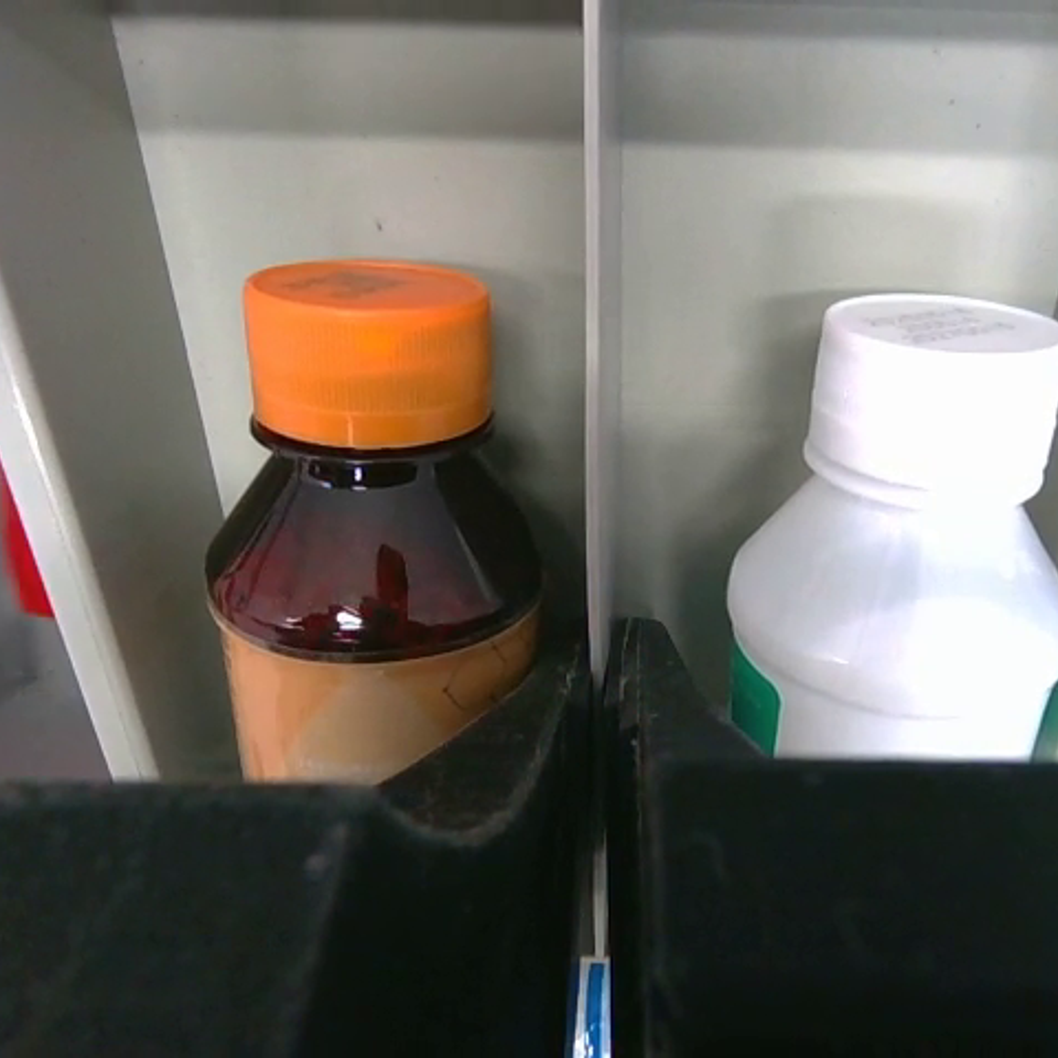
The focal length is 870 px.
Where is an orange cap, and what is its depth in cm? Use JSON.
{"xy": [369, 351], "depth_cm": 10.2}
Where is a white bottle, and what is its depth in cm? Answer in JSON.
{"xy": [902, 611], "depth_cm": 12.0}
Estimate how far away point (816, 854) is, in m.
0.032
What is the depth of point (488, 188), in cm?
12.9
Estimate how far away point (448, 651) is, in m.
0.112
